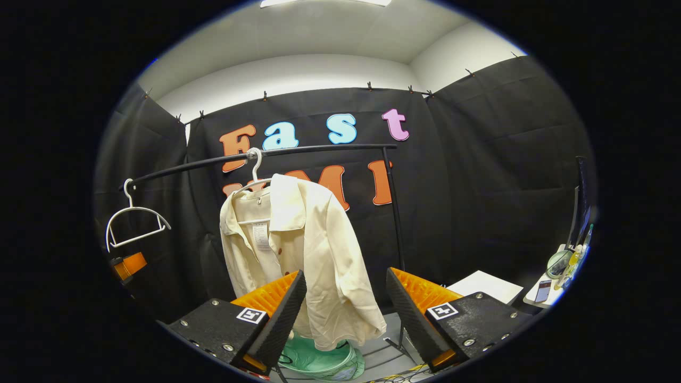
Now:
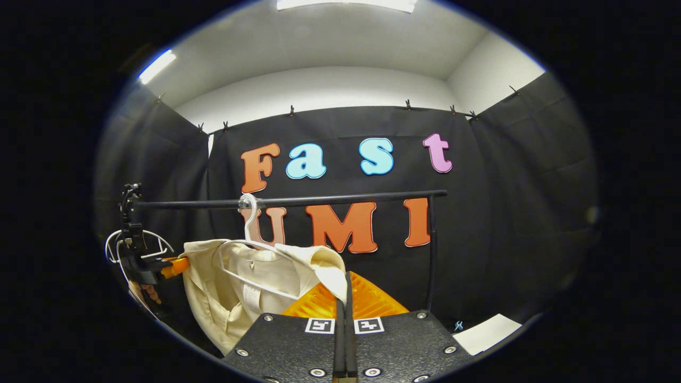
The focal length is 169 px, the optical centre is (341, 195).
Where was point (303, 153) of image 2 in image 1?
[277, 130]
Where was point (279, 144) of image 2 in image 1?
[254, 125]
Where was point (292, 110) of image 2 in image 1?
[265, 95]
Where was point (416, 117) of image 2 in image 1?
[376, 96]
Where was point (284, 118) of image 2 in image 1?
[258, 102]
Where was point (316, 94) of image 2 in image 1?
[286, 80]
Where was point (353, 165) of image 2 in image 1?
[321, 137]
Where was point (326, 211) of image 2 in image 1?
[302, 176]
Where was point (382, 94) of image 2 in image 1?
[346, 77]
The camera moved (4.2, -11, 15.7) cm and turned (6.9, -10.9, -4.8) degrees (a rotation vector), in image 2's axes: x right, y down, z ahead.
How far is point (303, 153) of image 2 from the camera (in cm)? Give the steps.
Match in image 1: (277, 130)
Lens distortion: too large to triangulate
Estimated depth: about 104.9 cm
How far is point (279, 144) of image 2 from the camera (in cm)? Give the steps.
Match in image 1: (254, 125)
Lens distortion: too large to triangulate
Estimated depth: about 106.5 cm
